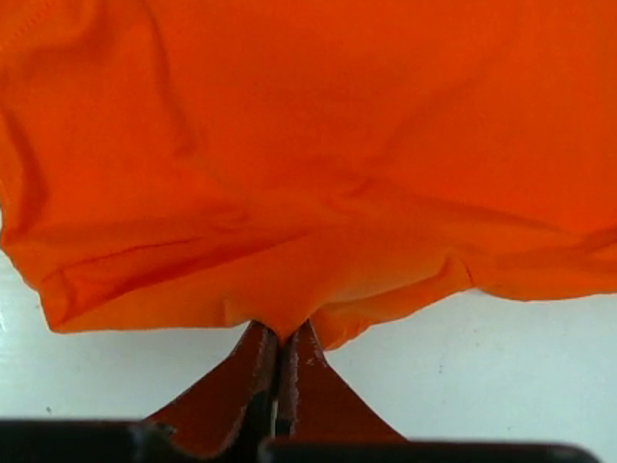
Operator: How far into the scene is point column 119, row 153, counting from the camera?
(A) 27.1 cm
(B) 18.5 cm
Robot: A
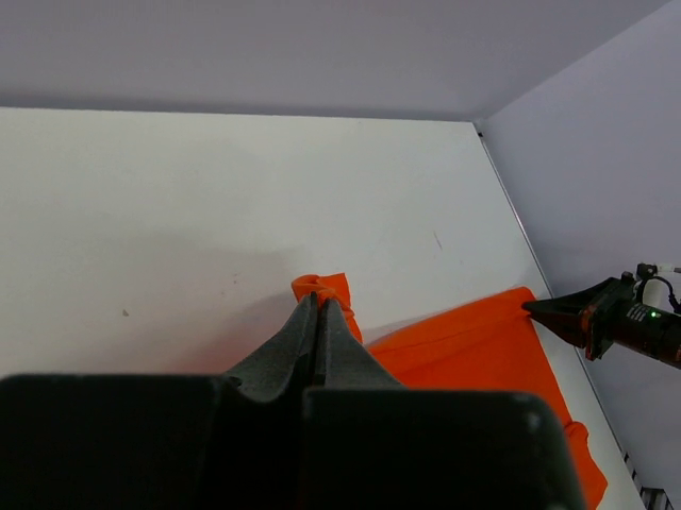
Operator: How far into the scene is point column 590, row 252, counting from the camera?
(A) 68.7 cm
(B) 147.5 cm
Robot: A
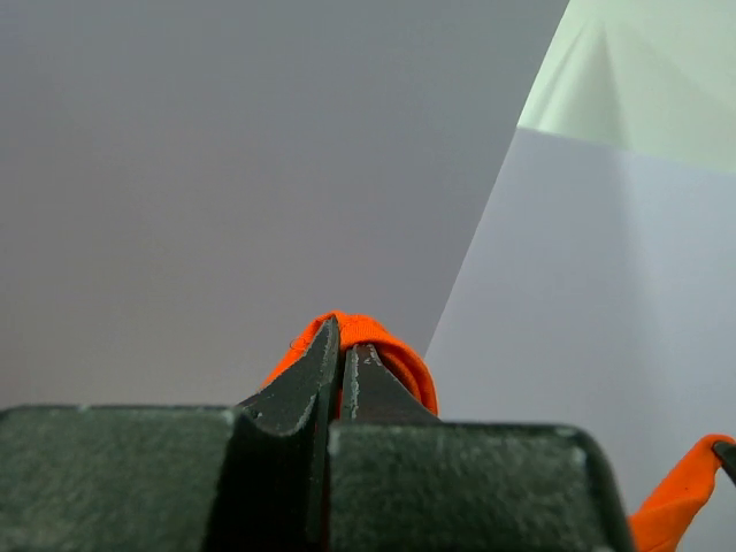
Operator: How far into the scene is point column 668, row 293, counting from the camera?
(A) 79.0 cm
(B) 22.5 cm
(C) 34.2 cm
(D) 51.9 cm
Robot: A
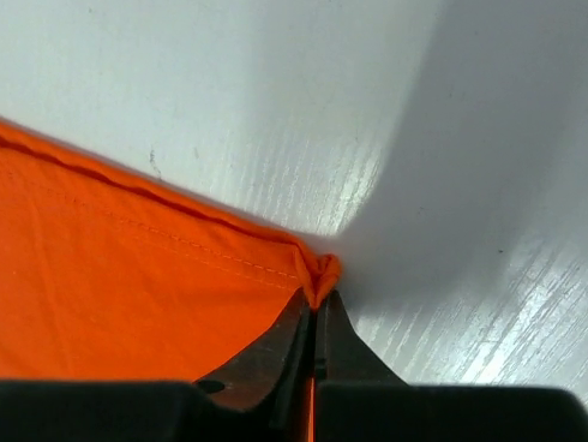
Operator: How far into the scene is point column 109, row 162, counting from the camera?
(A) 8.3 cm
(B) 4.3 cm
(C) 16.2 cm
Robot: C
